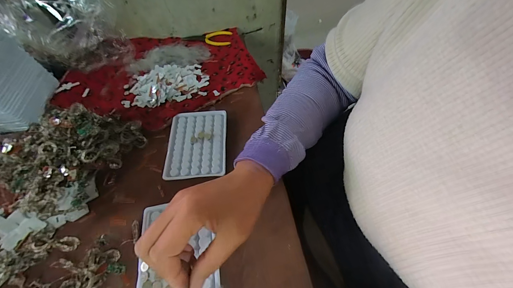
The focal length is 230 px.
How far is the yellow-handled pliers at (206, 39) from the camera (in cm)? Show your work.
Edge pixels: (183, 38), (232, 33)
True size parallel to the image plane ≈ 12.1 cm
Size in the image = sqrt((232 - 183)^2 + (38 - 33)^2) = 49 px
Distance from the camera = focal length * true size / size in the image = 230 * 12.1 / 49 = 56.8 cm
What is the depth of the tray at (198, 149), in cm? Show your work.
Edge pixels: (194, 112), (194, 178)
True size parallel to the image plane ≈ 11.0 cm
Size in the image = 178 - 112 = 66 px
Distance from the camera = focal length * true size / size in the image = 230 * 11.0 / 66 = 38.3 cm
